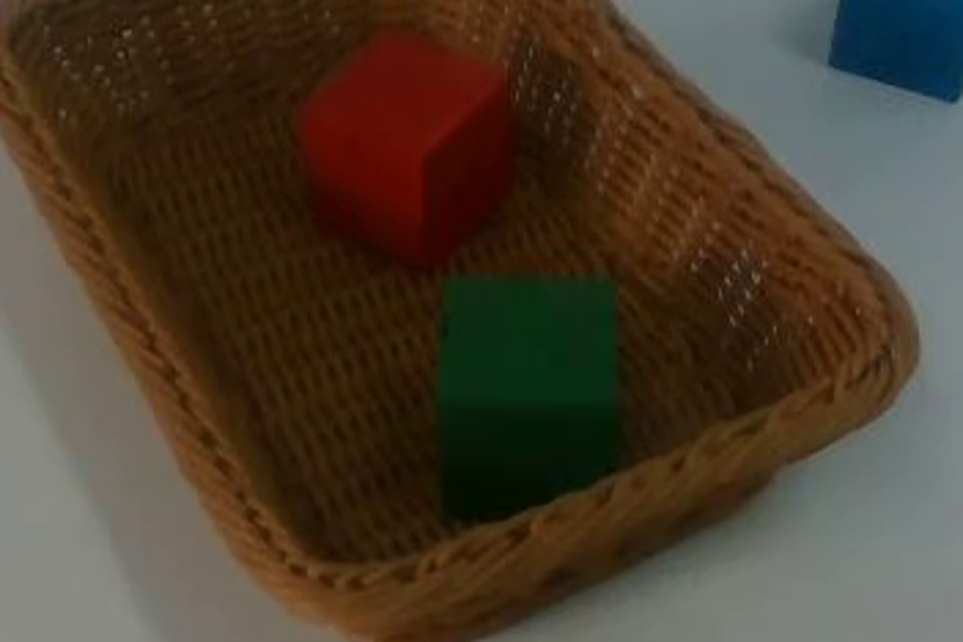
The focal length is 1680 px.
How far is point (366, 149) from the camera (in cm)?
52.3
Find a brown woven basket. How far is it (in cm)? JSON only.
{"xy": [144, 78], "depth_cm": 59.5}
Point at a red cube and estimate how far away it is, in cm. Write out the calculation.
Position in the image: (407, 133)
Opposite edges: (307, 101), (505, 189)
Span in pixels = √((505 − 307)² + (189 − 101)²) = 217 px
Physical span ≈ 7.3 cm
Distance = focal length × physical span / span in pixels = 1680 × 7.3 / 217 = 56.5 cm
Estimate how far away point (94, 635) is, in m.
0.478
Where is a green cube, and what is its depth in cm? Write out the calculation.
Position in the image: (528, 347)
Opposite edges: (437, 397), (618, 397)
Span in pixels = 618 − 437 = 181 px
Physical span ≈ 4.8 cm
Distance = focal length × physical span / span in pixels = 1680 × 4.8 / 181 = 44.6 cm
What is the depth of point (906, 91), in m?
0.615
